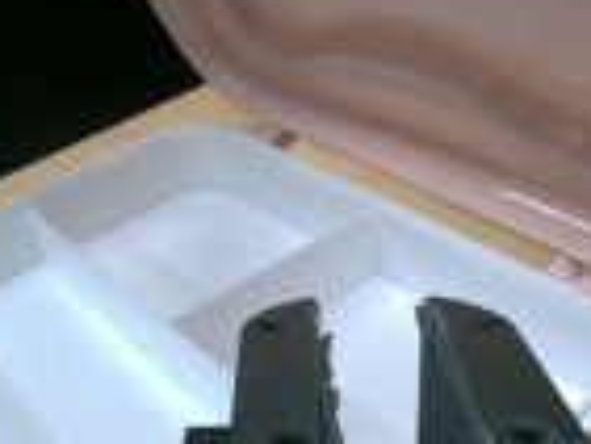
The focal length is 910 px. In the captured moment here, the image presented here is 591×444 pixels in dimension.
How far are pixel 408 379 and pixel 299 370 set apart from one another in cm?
16.8

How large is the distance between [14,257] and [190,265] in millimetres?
64

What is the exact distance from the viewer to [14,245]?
322 millimetres

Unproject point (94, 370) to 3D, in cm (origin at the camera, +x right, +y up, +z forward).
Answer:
(-6.1, -4.6, 27.6)

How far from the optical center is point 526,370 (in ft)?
0.281

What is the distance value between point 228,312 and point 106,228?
95 mm

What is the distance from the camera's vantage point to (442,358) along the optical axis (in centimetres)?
9.1

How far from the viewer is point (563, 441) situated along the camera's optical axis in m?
0.073

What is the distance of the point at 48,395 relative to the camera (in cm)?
26.9

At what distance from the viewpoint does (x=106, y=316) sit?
293 millimetres

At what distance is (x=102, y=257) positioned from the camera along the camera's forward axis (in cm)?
32.5

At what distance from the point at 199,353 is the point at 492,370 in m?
0.159

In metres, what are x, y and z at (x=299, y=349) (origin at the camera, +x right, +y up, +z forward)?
(0.000, -0.013, 0.092)

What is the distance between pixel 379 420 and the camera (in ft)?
0.777

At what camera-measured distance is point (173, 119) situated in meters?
0.685

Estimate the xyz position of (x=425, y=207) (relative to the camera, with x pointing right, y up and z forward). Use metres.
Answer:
(0.073, 0.007, 0.516)

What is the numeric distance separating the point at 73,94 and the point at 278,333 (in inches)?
39.11
